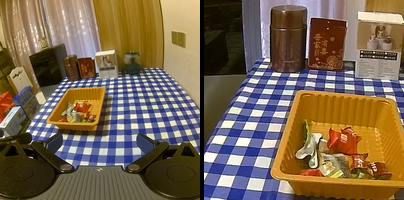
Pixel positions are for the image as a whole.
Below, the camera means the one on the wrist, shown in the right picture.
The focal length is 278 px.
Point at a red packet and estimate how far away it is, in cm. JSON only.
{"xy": [327, 44], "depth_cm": 80.2}
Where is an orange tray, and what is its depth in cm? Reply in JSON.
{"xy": [403, 162], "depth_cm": 45.1}
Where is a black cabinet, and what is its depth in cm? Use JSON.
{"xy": [213, 25], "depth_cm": 88.3}
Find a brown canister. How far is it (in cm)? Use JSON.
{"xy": [287, 38], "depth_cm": 77.0}
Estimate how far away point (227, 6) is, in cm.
84.8
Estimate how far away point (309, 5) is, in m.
1.57
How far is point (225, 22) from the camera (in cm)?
88.2
